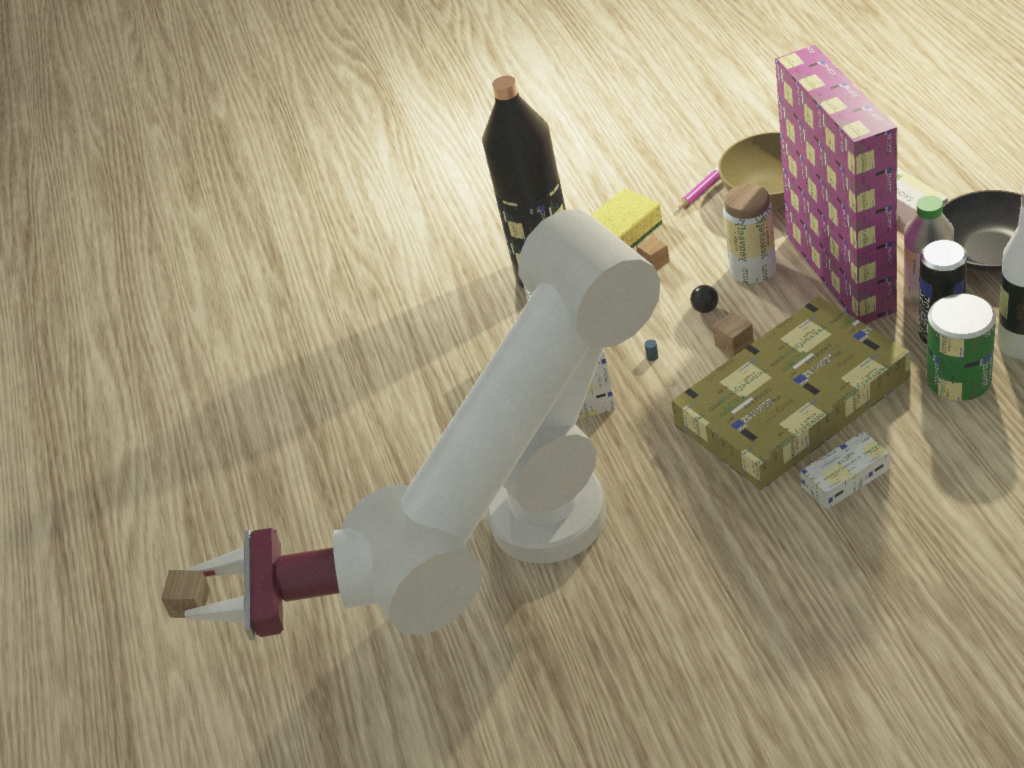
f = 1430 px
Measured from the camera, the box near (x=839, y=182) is 1.68 m away.
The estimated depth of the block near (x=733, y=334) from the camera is 1.78 m.
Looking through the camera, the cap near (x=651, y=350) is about 1.81 m away.
